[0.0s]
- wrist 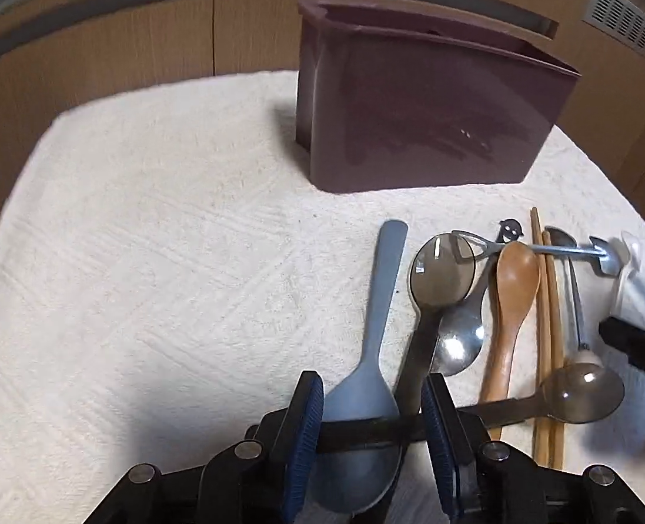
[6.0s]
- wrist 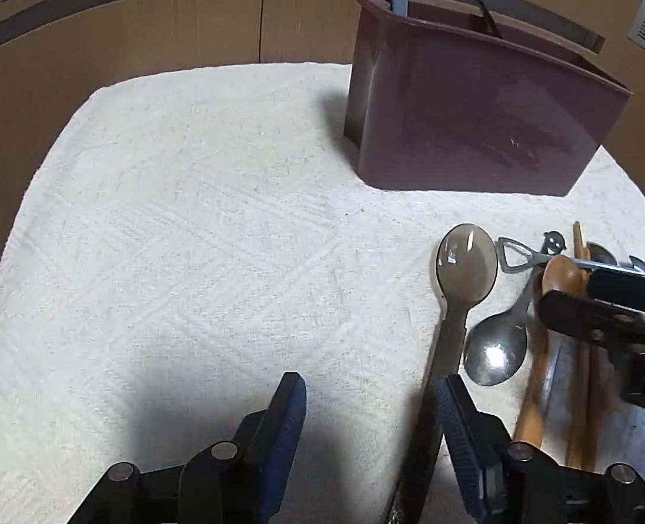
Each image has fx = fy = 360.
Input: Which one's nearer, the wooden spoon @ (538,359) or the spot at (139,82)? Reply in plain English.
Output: Measured from the camera, the closer of the wooden spoon @ (538,359) and the spot at (139,82) is the wooden spoon @ (538,359).
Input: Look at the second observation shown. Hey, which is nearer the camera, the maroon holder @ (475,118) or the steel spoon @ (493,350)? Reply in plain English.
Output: Depth-wise, of the maroon holder @ (475,118) and the steel spoon @ (493,350), the nearer is the steel spoon.
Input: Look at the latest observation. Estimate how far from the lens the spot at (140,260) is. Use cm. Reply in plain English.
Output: The range from the camera to the spot at (140,260) is 16.6 cm.
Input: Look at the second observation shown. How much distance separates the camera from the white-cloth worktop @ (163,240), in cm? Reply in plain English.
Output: The camera sees the white-cloth worktop @ (163,240) at a depth of 17.5 cm.
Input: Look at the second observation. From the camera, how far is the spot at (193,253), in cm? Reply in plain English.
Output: Measured from the camera, the spot at (193,253) is 17.2 cm away.
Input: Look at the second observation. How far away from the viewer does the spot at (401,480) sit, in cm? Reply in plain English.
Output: The depth of the spot at (401,480) is 11.1 cm.
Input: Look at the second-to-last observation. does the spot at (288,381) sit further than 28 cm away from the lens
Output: No.
